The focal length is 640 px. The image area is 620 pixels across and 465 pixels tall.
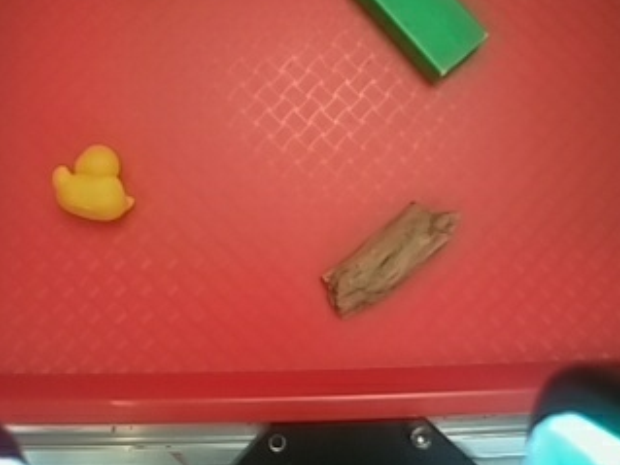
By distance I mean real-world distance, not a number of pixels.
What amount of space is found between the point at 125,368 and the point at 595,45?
266mm

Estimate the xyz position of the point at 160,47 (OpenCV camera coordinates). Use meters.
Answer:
(-0.069, -0.085, 0.291)

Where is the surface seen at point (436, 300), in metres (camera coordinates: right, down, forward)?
(0.057, 0.031, 0.293)

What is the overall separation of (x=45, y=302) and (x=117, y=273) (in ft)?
0.114

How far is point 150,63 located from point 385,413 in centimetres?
18.8

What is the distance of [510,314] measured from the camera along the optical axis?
0.965 feet

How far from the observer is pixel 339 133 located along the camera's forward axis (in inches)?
11.58

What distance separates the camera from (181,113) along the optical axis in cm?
29.1

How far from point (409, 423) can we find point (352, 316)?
0.168 feet

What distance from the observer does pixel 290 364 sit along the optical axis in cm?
28.8

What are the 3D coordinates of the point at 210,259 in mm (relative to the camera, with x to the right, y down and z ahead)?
(-44, 12, 288)

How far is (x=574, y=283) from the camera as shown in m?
0.297

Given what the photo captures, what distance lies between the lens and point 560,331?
295 millimetres

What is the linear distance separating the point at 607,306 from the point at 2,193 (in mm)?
282

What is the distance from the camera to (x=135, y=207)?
28.8 centimetres

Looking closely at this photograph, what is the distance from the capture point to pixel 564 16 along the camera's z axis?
0.992 feet

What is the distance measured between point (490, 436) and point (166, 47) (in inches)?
9.13

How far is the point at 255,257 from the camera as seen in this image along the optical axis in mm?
289
